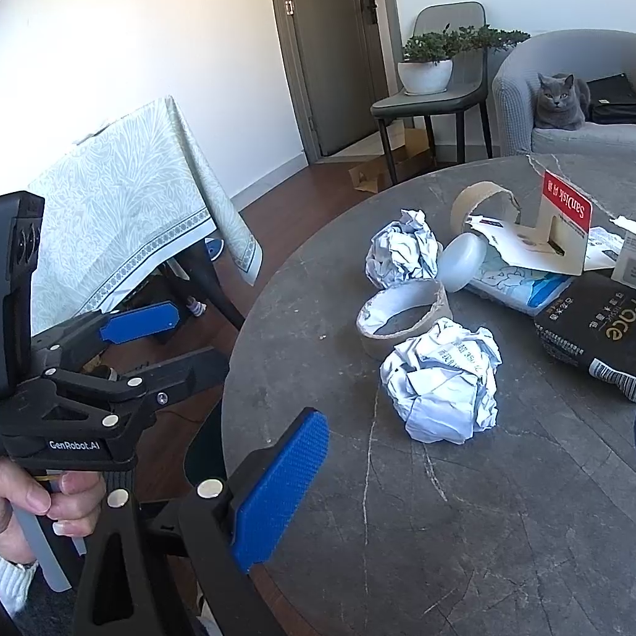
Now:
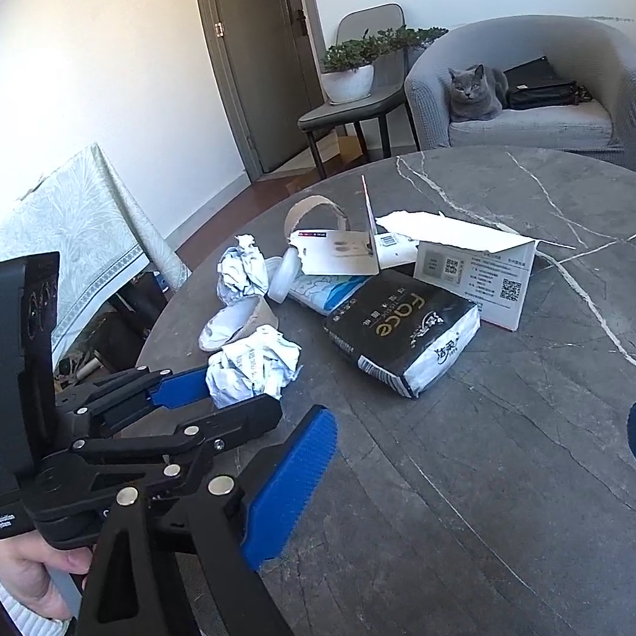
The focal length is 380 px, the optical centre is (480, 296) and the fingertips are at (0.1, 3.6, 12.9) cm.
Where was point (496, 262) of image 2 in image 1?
out of view
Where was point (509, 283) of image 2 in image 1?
out of view
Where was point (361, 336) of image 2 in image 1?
[591, 339]
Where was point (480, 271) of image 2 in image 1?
out of view
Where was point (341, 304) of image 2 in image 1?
[551, 302]
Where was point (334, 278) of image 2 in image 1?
[528, 272]
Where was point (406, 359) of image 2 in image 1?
out of view
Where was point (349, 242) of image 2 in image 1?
[531, 237]
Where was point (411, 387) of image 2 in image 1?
out of view
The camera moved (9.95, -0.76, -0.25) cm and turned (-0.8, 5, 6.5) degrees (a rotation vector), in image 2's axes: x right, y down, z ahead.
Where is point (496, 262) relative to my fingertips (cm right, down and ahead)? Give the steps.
Match in image 1: out of view, so can't triangulate
Depth by eye ≈ 20.1 cm
Right of the camera = (x - centre x) * depth / focal length = (496 - 480) * 20.1 / 380 = 0.8 cm
Down from the camera = (y - centre y) * depth / focal length = (262 - 296) * 20.1 / 380 = -1.8 cm
From the fingertips = (right, down, depth) - fingertips = (0.8, -1.8, 20.1) - (0.1, 3.6, 12.9) = (0.7, -5.4, 7.2) cm
Is that point where the fingertips would close? no
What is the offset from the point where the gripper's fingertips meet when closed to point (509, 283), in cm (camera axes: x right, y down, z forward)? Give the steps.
Match in image 1: out of view, so can't triangulate
Depth by eye ≈ 19.9 cm
Right of the camera = (x - centre x) * depth / focal length = (509 - 480) * 19.9 / 380 = 1.5 cm
Down from the camera = (y - centre y) * depth / focal length = (283 - 296) * 19.9 / 380 = -0.7 cm
From the fingertips = (right, down, depth) - fingertips = (1.5, -0.7, 19.9) - (0.1, 3.6, 12.9) = (1.4, -4.3, 7.0) cm
Is that point where the fingertips would close? no
